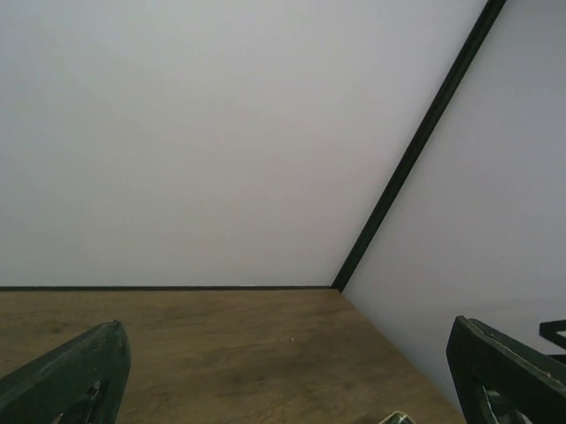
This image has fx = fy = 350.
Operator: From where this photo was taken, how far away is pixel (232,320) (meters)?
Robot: 0.712 m
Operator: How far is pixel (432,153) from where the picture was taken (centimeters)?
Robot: 94.1 cm
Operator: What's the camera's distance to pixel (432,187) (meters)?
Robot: 0.929 m
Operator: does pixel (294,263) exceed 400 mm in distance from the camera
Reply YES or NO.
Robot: YES
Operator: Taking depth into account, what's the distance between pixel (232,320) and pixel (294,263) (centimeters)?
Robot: 29.0 cm
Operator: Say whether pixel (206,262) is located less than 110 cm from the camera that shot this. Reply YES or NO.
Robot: YES
